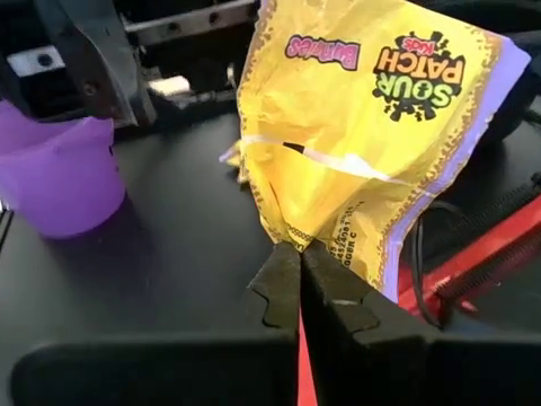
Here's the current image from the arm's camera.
Measure how far the yellow candy packet at 377,113 and the surface at 316,147 are from each other.

Close to 2.0 centimetres.

camera to the yellow candy packet at 377,113 distance pls

The camera is 10.5 centimetres from the yellow candy packet at 377,113.

Tell me the distance from the viewpoint to the surface at 228,258.

About 34.8 centimetres from the camera.

